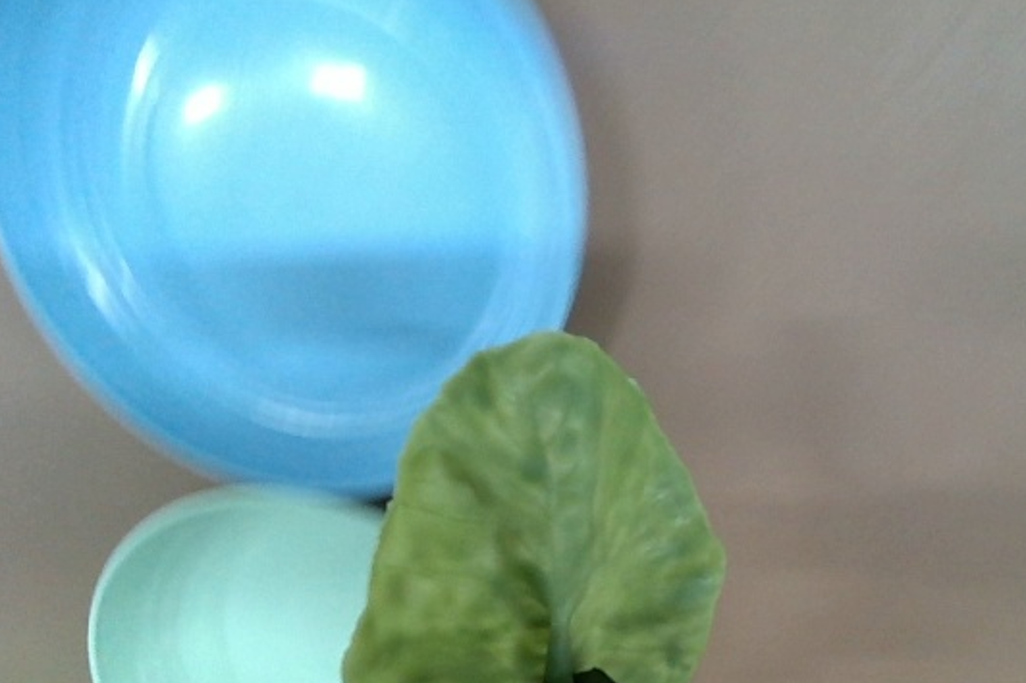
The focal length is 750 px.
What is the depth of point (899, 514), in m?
0.267
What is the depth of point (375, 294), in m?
0.261
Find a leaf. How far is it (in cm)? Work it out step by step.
Location: (550, 548)
Opposite edges: (374, 560), (701, 650)
Size in the image = sqrt((701 - 374)**2 + (650 - 560)**2) = 339 px
Real size ~ 6.4 cm
Depth = focal length * real size / size in the image = 750 * 6.4 / 339 = 14.2 cm
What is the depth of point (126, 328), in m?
0.269
